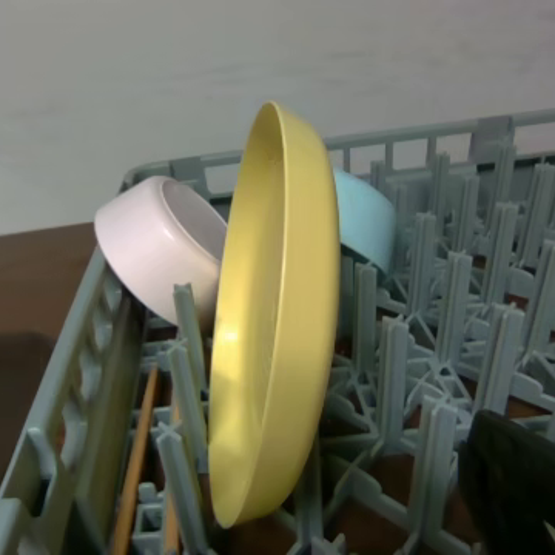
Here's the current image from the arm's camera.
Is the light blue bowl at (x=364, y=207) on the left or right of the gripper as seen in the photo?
right
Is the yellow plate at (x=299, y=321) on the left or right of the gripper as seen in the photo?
right
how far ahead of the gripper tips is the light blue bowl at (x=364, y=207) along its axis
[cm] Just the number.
25.0
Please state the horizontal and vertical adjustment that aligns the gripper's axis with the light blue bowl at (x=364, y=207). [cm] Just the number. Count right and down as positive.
(10.2, 2.6)
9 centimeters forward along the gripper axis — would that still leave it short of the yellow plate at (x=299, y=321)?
No.
